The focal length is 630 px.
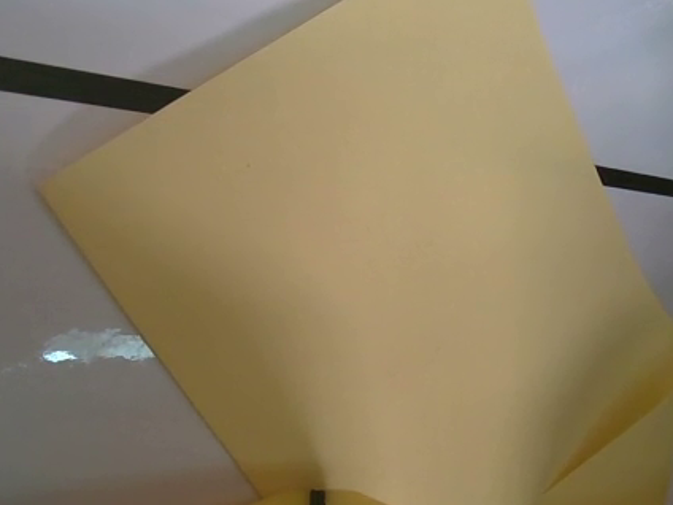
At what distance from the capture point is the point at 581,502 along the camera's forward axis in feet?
0.418

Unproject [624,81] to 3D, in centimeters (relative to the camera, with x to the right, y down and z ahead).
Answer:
(6.2, -3.6, 13.9)

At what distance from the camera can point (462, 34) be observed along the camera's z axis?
0.370 feet

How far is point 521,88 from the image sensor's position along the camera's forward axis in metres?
0.121

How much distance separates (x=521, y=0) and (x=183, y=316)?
8.7 centimetres

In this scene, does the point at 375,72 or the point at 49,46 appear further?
the point at 375,72

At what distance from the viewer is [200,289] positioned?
84mm

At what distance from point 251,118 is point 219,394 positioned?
0.039 m

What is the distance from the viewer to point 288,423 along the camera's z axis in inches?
3.58

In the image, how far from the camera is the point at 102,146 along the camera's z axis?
0.078m

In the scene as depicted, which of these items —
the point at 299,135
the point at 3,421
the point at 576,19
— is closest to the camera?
the point at 3,421

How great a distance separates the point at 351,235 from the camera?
0.098 m

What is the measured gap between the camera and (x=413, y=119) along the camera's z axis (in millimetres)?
106

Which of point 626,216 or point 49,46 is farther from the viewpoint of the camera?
point 626,216

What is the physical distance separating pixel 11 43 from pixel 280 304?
47 mm

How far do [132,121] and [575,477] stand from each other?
0.108 metres

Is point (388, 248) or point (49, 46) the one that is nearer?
point (49, 46)

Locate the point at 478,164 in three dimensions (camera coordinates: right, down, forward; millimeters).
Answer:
(25, -16, 114)

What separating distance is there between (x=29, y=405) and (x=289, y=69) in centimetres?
5.8

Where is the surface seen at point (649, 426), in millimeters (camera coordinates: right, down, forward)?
(71, 39, 141)

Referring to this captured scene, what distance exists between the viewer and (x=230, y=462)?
8.6 centimetres

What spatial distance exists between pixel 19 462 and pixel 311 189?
0.176 feet

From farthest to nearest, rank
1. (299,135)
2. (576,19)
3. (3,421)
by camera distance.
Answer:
(576,19) > (299,135) > (3,421)
